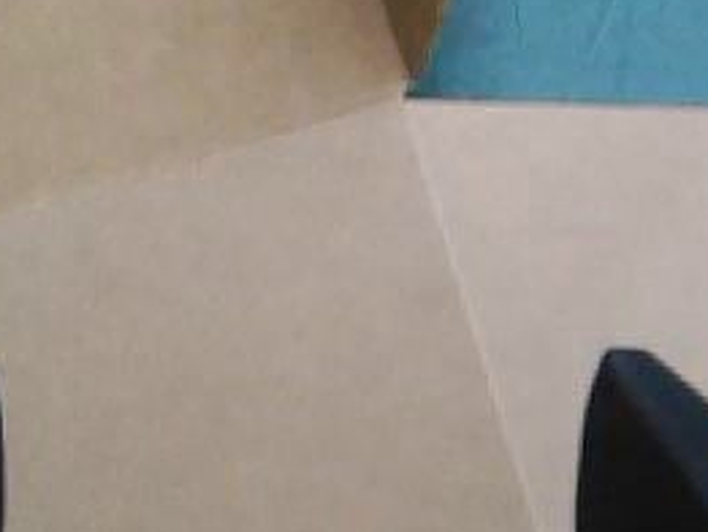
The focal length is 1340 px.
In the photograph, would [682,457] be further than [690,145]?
No

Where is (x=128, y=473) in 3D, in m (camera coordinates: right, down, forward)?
(-0.061, 0.055, 0.368)

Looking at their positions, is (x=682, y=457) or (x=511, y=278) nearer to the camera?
(x=682, y=457)

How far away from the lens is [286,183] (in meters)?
0.381

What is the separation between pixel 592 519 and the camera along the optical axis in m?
0.122

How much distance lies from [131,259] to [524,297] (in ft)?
0.360

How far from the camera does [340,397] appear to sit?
1.213 feet

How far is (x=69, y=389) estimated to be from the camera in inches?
14.64

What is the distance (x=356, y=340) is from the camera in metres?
0.372

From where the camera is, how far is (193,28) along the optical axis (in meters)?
0.388

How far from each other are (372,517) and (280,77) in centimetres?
12.4

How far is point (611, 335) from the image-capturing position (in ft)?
1.222

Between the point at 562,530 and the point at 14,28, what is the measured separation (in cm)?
20.8

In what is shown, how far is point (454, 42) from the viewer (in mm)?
388

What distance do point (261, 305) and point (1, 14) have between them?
118 millimetres

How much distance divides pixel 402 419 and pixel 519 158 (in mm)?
79

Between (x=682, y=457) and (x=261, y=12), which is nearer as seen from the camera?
(x=682, y=457)

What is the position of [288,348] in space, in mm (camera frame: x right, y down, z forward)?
(-18, 22, 372)

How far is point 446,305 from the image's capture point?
1.227ft

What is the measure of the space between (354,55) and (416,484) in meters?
0.120

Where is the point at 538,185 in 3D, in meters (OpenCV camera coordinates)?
(0.052, -0.023, 0.380)
